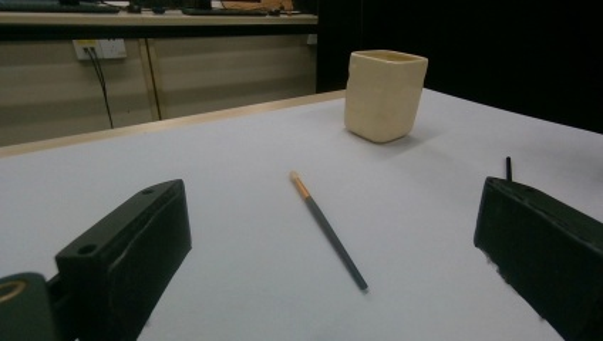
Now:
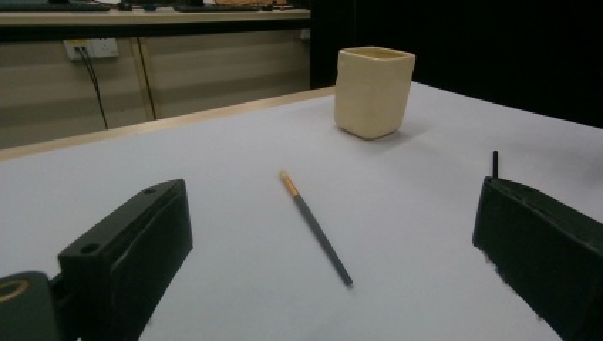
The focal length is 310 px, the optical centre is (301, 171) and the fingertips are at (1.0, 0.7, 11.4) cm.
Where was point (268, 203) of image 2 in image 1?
[278, 205]
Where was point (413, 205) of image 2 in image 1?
[425, 209]
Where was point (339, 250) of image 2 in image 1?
[352, 253]
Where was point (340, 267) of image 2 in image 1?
[354, 271]
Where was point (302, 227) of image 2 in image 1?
[313, 229]
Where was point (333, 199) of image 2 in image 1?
[345, 202]
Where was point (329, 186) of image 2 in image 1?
[340, 189]
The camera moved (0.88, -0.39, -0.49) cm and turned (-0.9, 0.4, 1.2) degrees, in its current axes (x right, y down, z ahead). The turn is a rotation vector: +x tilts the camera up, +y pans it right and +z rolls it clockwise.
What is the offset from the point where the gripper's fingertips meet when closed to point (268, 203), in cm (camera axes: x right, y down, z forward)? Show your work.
In image 1: (278, 205)
Lens distortion: small
Without the rotation = (278, 205) rotated by (0.9, -0.4, -1.2) degrees = (277, 201)
Disparity in x = 277 − 268 = 9 px, too small to triangulate
Depth ≈ 29.6 cm
Right of the camera = (x − centre x) × depth ÷ focal length = (268 − 301) × 29.6 ÷ 310 = -3.2 cm
Down from the camera = (y − centre y) × depth ÷ focal length = (203 − 171) × 29.6 ÷ 310 = 3.1 cm
From the fingertips = (right, down, depth) − fingertips = (-3.2, 3.1, 29.6) − (1.0, 0.7, 11.4) = (-4.2, 2.4, 18.2) cm
Between the fingers? no
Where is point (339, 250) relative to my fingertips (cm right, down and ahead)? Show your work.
In image 1: (352, 253)
Lens distortion: small
Without the rotation = (352, 253) rotated by (0.9, -0.4, -1.2) degrees = (351, 247)
Disparity in x = 351 − 339 = 12 px
Pixels from centre = 351 − 301 = 50 px
Depth = (focal length × move right − pixels from centre × move ahead) ÷ disparity = (310 × 0.88 − 50 × (-0.49)) ÷ 12 = (272.8 − (-24.5)) ÷ 12 = 297.3 ÷ 12 = 24.8 cm
Right of the camera = (x − centre x) × depth ÷ focal length = (339 − 301) × 24.8 ÷ 310 = 3.0 cm
Down from the camera = (y − centre y) × depth ÷ focal length = (250 − 171) × 24.8 ÷ 310 = 6.3 cm
From the fingertips = (right, down, depth) − fingertips = (3.0, 6.3, 24.8) − (1.0, 0.7, 11.4) = (2.0, 5.6, 13.4) cm
Between the fingers? no
